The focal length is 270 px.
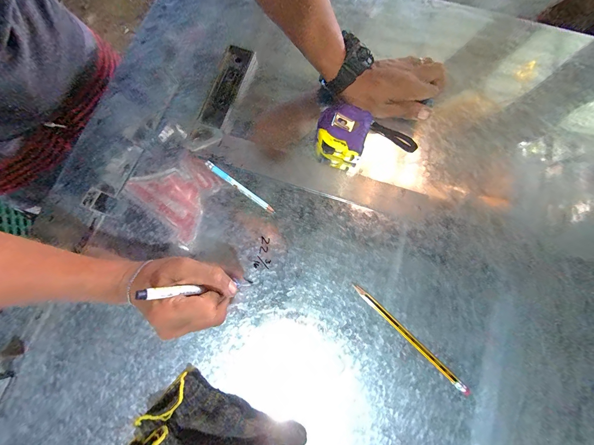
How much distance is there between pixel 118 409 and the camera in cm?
31.3

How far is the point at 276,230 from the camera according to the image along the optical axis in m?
0.359

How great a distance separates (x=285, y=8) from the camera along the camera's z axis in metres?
0.292

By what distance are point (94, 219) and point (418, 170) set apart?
45.3 centimetres

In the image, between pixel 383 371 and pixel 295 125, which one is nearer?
pixel 383 371

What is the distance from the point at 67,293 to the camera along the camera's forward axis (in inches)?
11.08

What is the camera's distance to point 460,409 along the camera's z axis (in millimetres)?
315

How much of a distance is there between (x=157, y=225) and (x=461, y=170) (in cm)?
42.8

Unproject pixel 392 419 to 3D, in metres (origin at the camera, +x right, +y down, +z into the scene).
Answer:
(0.113, 0.234, 0.315)

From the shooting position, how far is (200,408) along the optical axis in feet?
0.979

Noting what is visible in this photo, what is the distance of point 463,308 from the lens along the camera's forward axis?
0.342m

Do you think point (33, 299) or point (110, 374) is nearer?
point (33, 299)

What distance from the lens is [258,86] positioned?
1.335ft

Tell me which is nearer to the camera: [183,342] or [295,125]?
[183,342]

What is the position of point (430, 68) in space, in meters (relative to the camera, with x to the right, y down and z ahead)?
(0.178, -0.207, 0.356)

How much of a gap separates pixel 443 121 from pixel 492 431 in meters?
0.405

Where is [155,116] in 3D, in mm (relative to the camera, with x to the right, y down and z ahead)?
(-209, -156, 392)

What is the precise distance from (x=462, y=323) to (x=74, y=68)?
70.6 centimetres

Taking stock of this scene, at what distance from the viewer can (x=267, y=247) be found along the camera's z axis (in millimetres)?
354

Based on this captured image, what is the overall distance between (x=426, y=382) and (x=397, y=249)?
0.164m

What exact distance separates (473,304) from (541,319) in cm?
8.9
